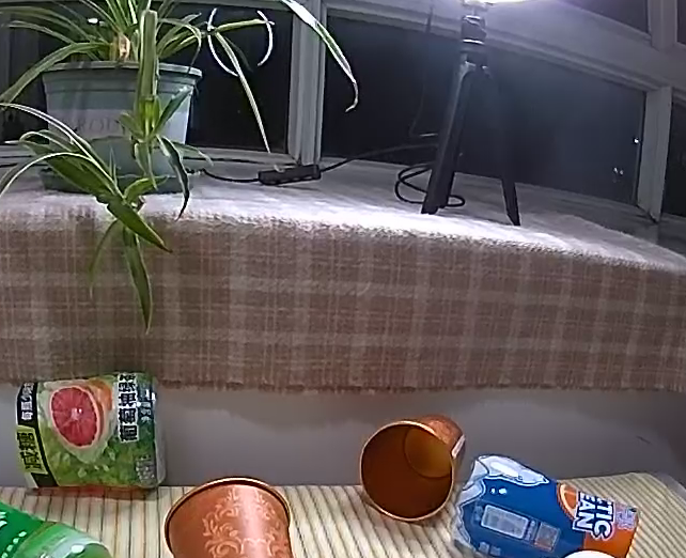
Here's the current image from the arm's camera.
[request] From where this photo was taken, how far away is the point at x=334, y=268, in millimeters?
[reply] 482 mm
[request] At what distance from the camera does the grapefruit-labelled bottle near x=89, y=432 appear, in millimeters?
[reply] 390 mm
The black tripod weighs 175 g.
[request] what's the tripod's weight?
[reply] 175 g
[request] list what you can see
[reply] potted plant, black tripod, cable, plaid cloth, two copper-coloured cups, grapefruit-labelled bottle, blue-and-orange labelled bottle, green bottle
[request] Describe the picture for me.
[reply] A potted plant and a small black tripod stand on a cloth-covered window ledge, with two copper-coloured cups and some bottles on a striped surface below.
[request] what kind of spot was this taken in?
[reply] indoors, by a window ledge
